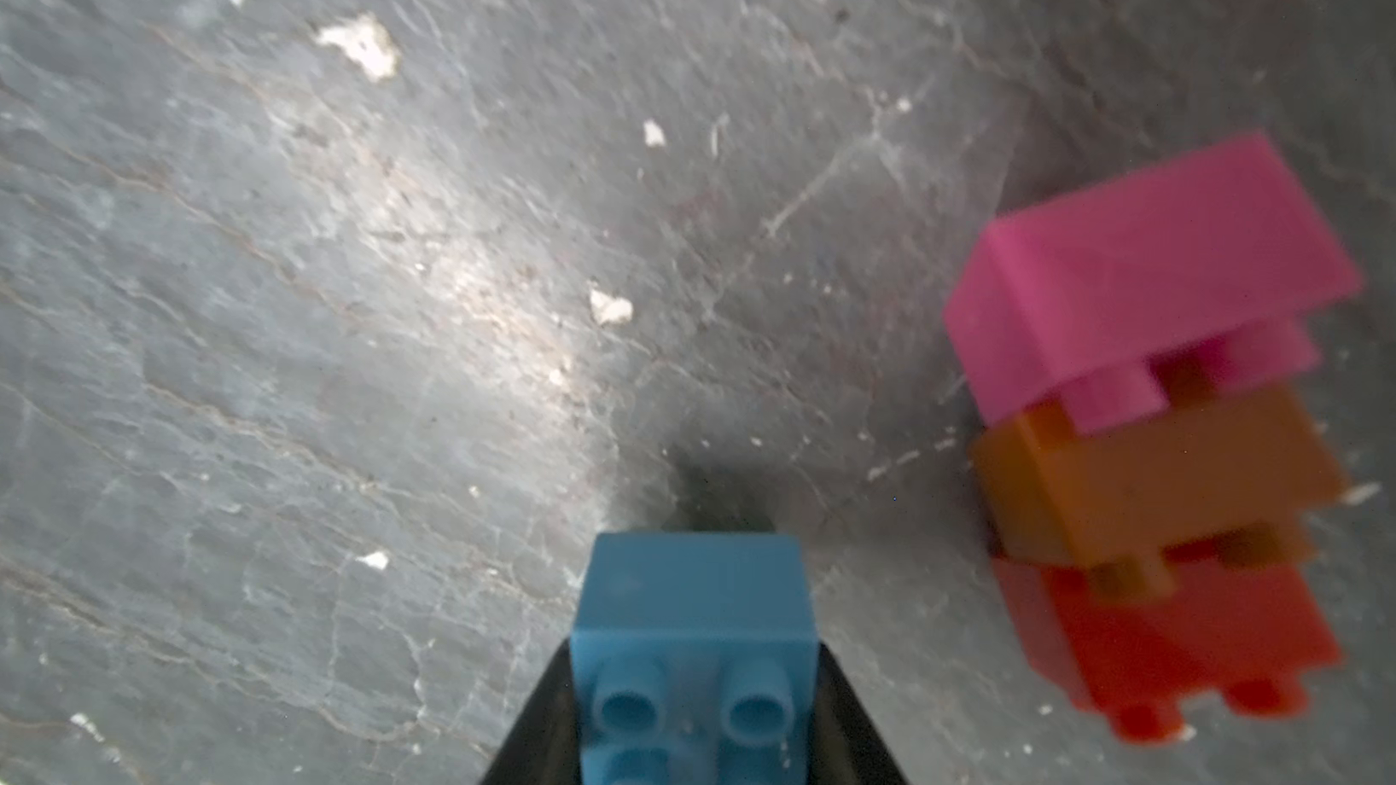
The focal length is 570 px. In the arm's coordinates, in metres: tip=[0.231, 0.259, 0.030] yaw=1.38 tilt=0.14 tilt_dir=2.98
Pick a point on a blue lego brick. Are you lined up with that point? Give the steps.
Blue lego brick: pixel (696, 637)
Going straight down, the gripper lands at: (707, 666)
Gap right in the picture ~ -0.001 m
Gap up in the picture ~ 0.021 m
Picture right, in the arm's axes = (cos(yaw), sin(yaw)) = (cos(1.38), sin(1.38)) = (0.190, 0.982)
Picture up, in the arm's axes = (-sin(yaw), cos(yaw)) = (-0.982, 0.190)
Move = gap right * picture right + gap up * picture up = -0.001 * (0.190, 0.982) + 0.021 * (-0.982, 0.190) = (-0.021, 0.003) m
New position = tip + move = (0.231, 0.259) + (-0.021, 0.003) = (0.210, 0.262) m
Length of the move = sqrt((-0.021)**2 + 0.003**2) = 0.021 m
Lined up (within 0.02 m)? 0.021 >= 0.02, so no
